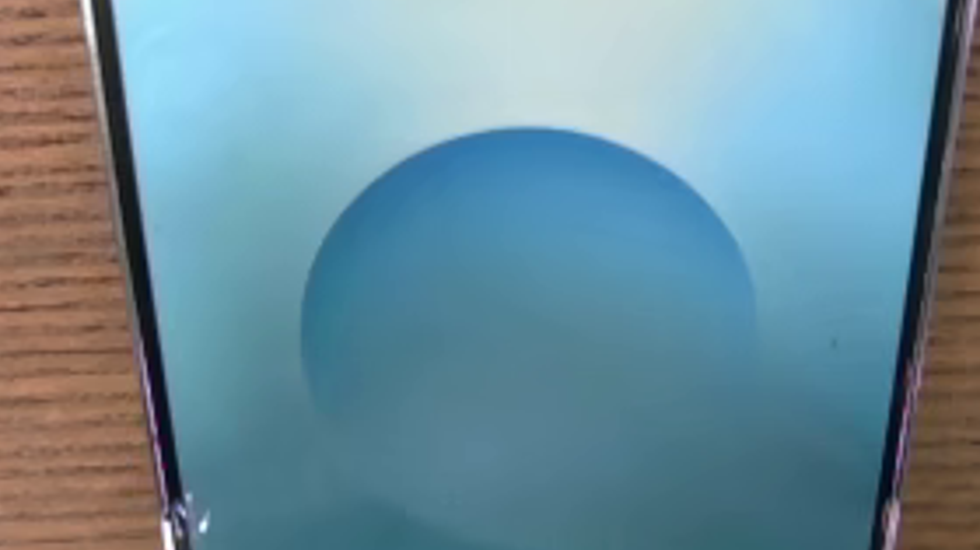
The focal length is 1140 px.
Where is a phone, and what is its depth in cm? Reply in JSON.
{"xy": [530, 36], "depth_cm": 9.7}
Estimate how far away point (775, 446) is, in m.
0.113
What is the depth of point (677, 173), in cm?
10.2
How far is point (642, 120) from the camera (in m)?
0.100
